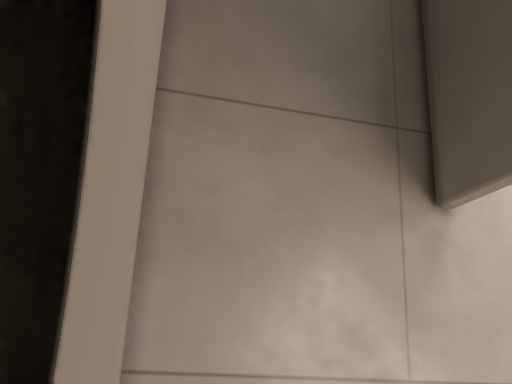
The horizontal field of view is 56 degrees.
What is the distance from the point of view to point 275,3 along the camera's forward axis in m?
1.246

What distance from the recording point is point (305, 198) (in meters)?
1.105

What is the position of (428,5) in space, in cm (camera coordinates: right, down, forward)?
(47.3, -51.1, 132.8)

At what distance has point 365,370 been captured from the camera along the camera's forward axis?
102.3cm

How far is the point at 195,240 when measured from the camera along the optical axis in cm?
101.4

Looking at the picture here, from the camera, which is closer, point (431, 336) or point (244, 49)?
point (431, 336)

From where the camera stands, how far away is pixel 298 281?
104.4 centimetres

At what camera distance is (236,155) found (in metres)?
1.094

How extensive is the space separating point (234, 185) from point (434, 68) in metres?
0.627

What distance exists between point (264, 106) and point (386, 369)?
0.647 meters

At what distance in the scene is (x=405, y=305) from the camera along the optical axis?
3.575ft

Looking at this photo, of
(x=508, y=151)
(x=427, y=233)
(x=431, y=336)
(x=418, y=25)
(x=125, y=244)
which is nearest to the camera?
(x=125, y=244)

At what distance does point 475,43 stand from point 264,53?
0.488 meters

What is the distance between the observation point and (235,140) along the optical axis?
1104 millimetres

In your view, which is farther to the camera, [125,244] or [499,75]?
[499,75]

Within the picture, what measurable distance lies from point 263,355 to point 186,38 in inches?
29.03

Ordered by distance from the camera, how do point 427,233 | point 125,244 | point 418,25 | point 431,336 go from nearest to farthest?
point 125,244, point 431,336, point 427,233, point 418,25

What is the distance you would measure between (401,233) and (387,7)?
63.8 centimetres

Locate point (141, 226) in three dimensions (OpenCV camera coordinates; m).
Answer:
(-0.235, 0.071, 0.994)

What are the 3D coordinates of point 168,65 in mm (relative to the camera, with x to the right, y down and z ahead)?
(-202, -292, 1117)

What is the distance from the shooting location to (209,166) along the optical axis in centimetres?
107.0

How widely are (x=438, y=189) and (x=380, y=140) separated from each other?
18.4 cm

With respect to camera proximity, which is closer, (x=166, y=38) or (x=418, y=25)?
(x=166, y=38)
